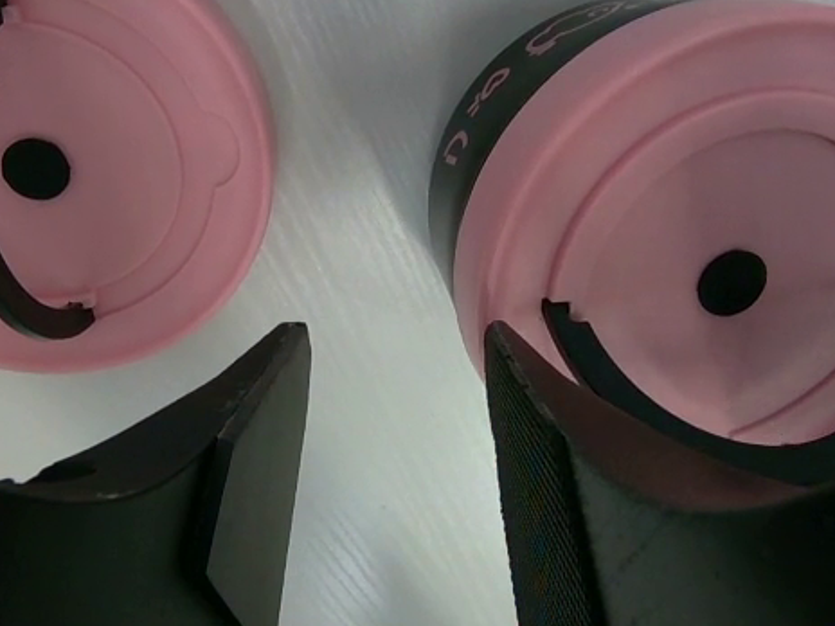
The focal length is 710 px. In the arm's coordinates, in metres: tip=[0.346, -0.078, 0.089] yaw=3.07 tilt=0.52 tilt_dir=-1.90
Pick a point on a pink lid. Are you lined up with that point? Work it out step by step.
Pink lid: pixel (731, 126)
Going straight down, the gripper lands at: (359, 226)
Gap right in the image: about 0.070 m
Gap up in the image: about 0.043 m
Image right, in the arm's axes = (cos(yaw), sin(yaw)) = (cos(3.07), sin(3.07)) = (-0.997, 0.072)
Image up, in the arm's axes = (-sin(yaw), cos(yaw)) = (-0.072, -0.997)
Move = gap right * image right + gap up * image up = 0.070 * (-0.997, 0.072) + 0.043 * (-0.072, -0.997) = (-0.073, -0.038) m
Goal = tip + move = (0.346, -0.078) + (-0.073, -0.038) = (0.273, -0.116) m
Distance to move = sqrt((-0.073)^2 + (-0.038)^2) = 0.082 m
Lined up (within 0.02 m)? 0.082 >= 0.02, so no
